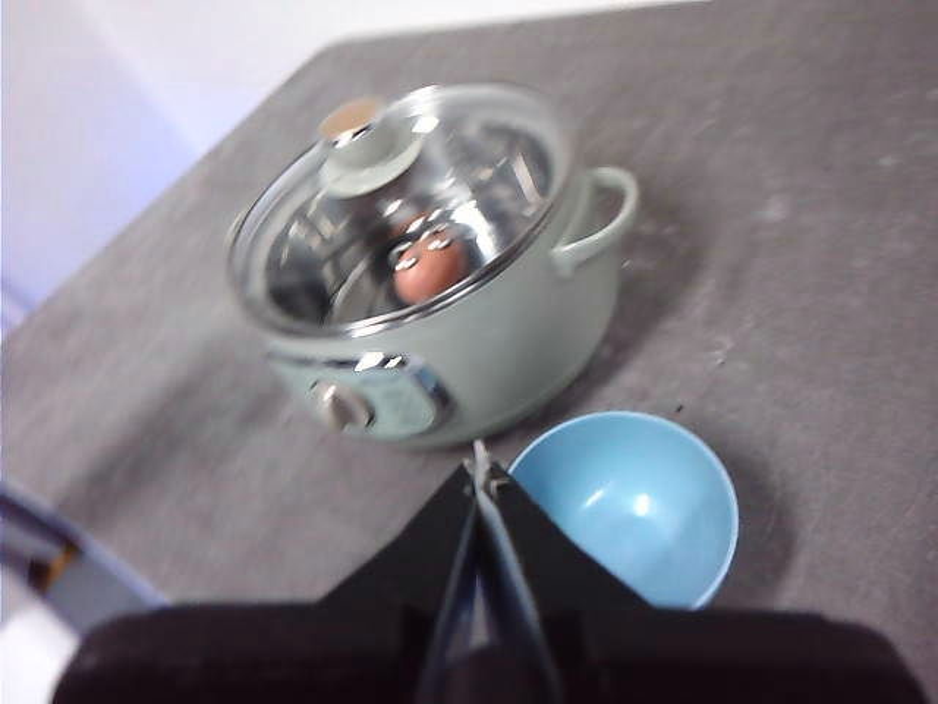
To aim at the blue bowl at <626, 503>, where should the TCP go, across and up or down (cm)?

Shift 8.3 cm right and 14.3 cm down.

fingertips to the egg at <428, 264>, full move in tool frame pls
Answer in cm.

Shift 3.5 cm left, 3.8 cm down and 33.3 cm forward.

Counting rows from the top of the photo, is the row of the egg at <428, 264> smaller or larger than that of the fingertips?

The row number is smaller for the egg at <428, 264>.

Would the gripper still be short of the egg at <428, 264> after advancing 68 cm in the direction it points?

nope

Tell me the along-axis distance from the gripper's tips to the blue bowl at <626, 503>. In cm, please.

The blue bowl at <626, 503>: 20.0 cm.

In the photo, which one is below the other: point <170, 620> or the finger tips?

Point <170, 620> appears below the finger tips in the photo.

